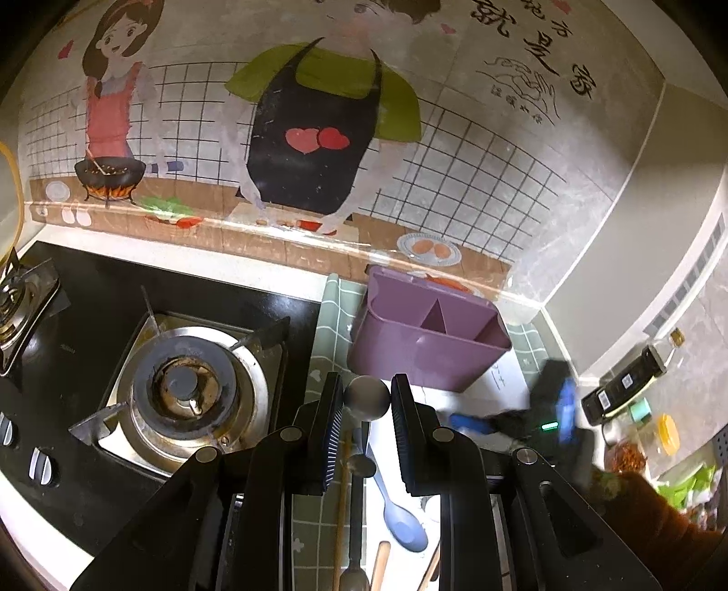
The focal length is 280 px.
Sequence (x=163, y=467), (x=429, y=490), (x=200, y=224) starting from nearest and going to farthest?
1. (x=429, y=490)
2. (x=163, y=467)
3. (x=200, y=224)

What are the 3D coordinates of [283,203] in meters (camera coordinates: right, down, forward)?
(-0.123, -0.157, 0.389)

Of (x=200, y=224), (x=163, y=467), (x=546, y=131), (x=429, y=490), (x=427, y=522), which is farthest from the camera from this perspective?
(x=200, y=224)

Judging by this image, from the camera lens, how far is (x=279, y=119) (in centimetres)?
29.8

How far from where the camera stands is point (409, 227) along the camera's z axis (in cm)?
42.3

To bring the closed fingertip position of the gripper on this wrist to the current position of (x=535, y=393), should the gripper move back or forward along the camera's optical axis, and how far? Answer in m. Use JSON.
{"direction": "forward", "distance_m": 0.049}

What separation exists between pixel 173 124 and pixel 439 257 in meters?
0.49

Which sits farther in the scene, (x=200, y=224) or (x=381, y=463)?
(x=200, y=224)

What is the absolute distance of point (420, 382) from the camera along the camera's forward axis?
35.8cm

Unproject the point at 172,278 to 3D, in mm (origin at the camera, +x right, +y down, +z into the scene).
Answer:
(-291, -43, 349)

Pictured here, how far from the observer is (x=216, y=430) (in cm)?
22.0

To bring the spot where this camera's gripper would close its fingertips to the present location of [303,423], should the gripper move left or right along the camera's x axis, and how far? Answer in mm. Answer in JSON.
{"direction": "left", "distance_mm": 21}

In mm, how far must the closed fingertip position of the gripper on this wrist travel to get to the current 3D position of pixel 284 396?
195

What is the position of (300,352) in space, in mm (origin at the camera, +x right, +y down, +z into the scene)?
(-80, 55, 340)

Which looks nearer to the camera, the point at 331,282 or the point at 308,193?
the point at 308,193

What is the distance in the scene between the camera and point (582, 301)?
432 mm

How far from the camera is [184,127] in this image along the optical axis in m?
0.28

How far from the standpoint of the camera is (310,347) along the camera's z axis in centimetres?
34.9

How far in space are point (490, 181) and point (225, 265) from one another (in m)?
0.43

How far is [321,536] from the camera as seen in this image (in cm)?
19.5

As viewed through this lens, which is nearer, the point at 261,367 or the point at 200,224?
the point at 261,367

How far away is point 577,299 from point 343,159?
1.655 ft

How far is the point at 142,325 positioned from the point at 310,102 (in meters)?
0.36

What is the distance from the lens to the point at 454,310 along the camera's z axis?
1.199 ft

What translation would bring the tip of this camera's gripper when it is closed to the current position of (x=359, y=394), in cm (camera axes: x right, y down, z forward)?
(-0.2, 0.3, -1.2)

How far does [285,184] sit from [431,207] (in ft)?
0.72

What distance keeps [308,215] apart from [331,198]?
0.05 meters
